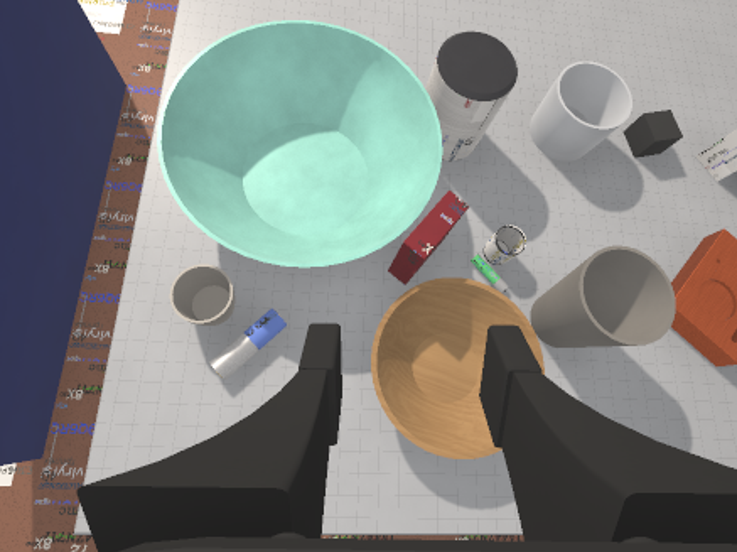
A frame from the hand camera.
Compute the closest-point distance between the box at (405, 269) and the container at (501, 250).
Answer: 4.1 cm
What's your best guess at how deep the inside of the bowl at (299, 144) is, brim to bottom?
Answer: 7.9 cm
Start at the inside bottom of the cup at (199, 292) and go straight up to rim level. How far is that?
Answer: 4.3 cm
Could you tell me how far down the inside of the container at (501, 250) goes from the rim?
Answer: 3.5 cm
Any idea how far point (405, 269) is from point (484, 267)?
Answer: 9.1 cm
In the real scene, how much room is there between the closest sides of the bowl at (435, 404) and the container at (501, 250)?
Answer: 4.1 cm
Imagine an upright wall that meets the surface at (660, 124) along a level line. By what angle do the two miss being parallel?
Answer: 89 degrees
